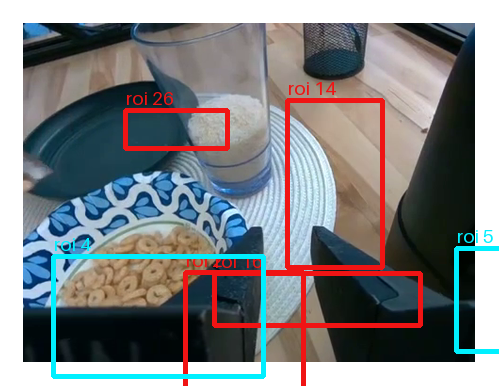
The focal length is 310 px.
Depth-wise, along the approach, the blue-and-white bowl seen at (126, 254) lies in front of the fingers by 110 mm.
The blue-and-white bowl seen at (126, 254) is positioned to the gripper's left.
